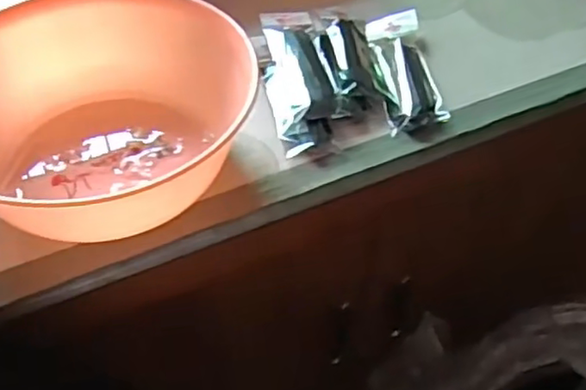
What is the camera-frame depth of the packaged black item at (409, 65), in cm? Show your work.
Opposite edges: (385, 16), (423, 129)
Real size parallel to the image plane ≈ 10.9 cm
Apparent size = sqrt((423 - 385)^2 + (129 - 16)^2) = 119 px
Focal length ≈ 640 px
Distance from the camera = focal length * real size / apparent size = 640 * 10.9 / 119 = 58.6 cm
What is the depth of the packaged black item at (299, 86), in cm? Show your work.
Opposite edges: (271, 17), (307, 152)
Real size parallel to the image plane ≈ 12.4 cm
Apparent size = sqrt((307 - 271)^2 + (152 - 17)^2) = 140 px
Distance from the camera = focal length * real size / apparent size = 640 * 12.4 / 140 = 56.7 cm
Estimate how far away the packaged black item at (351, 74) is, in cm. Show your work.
Opposite edges: (334, 18), (359, 116)
Real size parallel to the image plane ≈ 9.2 cm
Apparent size = sqrt((359 - 334)^2 + (116 - 18)^2) = 101 px
Distance from the camera = focal length * real size / apparent size = 640 * 9.2 / 101 = 58.3 cm
